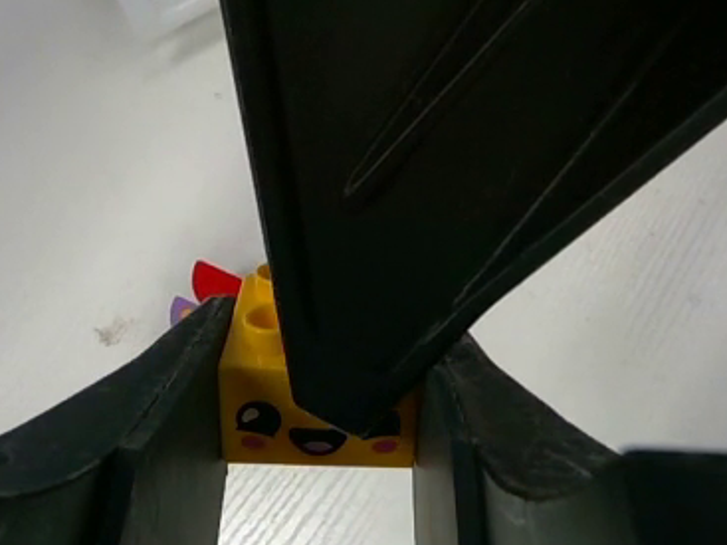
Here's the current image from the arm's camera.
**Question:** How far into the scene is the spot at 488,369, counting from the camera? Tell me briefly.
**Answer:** Roughly 0.108 m from the viewpoint.

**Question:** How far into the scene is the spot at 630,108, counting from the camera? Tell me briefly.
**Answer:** Roughly 0.087 m from the viewpoint.

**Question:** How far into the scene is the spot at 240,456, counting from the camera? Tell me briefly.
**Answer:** Roughly 0.126 m from the viewpoint.

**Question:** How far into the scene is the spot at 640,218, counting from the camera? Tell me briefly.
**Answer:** Roughly 0.358 m from the viewpoint.

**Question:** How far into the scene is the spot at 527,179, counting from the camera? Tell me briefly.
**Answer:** Roughly 0.093 m from the viewpoint.

